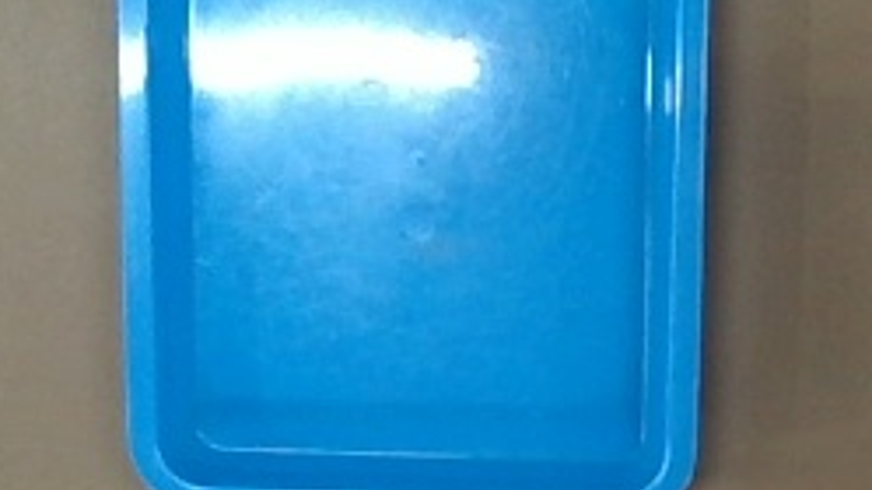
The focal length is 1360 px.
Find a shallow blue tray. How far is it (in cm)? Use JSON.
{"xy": [418, 1], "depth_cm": 62.7}
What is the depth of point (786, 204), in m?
0.636
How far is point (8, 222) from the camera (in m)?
0.646
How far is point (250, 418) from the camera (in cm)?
65.6
